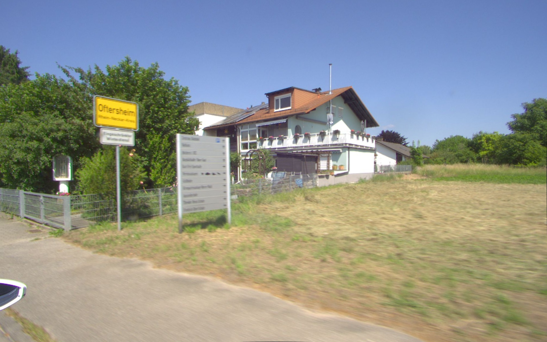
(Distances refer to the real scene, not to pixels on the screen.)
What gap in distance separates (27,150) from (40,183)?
4.57ft

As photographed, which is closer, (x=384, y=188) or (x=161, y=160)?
(x=161, y=160)

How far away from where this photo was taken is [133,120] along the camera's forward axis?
697 centimetres

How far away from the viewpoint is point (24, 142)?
9.47 metres

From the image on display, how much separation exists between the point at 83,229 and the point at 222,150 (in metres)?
3.99

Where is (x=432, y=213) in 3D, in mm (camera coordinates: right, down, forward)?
(5212, 1181, 9214)

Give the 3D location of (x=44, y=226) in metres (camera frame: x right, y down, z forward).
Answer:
(-6.65, 1.39, 8.09)

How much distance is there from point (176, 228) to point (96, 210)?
2.75 m

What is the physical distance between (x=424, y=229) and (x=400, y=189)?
10343mm

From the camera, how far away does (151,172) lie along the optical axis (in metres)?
12.3

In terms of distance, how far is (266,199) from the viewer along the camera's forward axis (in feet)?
37.9

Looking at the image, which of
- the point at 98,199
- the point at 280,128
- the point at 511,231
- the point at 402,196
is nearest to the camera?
the point at 511,231

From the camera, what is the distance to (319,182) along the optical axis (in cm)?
1763

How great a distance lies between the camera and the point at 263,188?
13.4 meters

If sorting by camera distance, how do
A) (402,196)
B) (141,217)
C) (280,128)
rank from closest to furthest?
(141,217) < (402,196) < (280,128)

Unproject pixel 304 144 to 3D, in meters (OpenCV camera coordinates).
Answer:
(2.57, -2.55, 23.65)

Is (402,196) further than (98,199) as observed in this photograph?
Yes

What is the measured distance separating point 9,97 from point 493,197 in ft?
69.6

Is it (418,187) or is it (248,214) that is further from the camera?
(418,187)

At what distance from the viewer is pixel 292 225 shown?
26.6 feet

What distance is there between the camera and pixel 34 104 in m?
10.5

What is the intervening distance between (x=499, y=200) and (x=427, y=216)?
6520 mm

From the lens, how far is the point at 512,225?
23.9 ft
